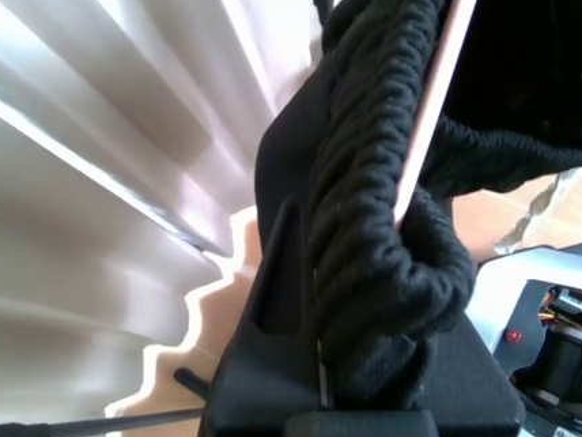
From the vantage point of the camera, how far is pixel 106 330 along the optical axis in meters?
1.021

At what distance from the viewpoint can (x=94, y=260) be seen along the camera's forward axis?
94.3 cm

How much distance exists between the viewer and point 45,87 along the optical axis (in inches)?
25.34

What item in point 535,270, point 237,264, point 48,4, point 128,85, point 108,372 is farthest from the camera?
point 237,264

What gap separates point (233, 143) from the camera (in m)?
1.248

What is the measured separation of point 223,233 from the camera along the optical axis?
1349mm

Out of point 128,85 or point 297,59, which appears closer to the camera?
point 128,85

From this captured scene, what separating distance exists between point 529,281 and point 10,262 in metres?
1.051

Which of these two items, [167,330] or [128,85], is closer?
[128,85]

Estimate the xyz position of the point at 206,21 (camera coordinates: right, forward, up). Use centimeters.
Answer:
(-16.8, 88.4, 39.4)

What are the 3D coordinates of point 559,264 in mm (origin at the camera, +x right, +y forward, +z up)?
(627, 999, -108)

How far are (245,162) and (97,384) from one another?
2.361 feet

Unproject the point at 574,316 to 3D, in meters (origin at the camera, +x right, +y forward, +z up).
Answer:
(0.678, 1.019, -0.234)

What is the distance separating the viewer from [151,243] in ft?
3.427

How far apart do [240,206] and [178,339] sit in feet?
1.469

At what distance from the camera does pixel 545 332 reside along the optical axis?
983mm

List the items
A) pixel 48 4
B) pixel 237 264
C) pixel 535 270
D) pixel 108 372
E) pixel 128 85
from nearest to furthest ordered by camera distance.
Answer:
1. pixel 48 4
2. pixel 128 85
3. pixel 535 270
4. pixel 108 372
5. pixel 237 264

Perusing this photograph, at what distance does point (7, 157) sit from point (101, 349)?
0.623 m

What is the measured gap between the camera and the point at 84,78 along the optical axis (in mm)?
748

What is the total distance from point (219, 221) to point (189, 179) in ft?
0.705

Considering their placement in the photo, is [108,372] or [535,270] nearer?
[535,270]

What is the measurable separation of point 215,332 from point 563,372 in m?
0.940

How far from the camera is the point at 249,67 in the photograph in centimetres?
104.4
